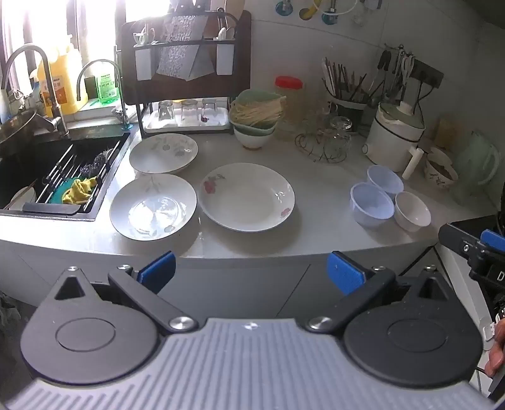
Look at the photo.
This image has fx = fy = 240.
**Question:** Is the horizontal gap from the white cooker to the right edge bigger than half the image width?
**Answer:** no

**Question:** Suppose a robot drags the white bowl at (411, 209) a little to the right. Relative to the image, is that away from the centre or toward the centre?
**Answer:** away from the centre

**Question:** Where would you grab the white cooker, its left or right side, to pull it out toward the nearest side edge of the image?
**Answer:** right

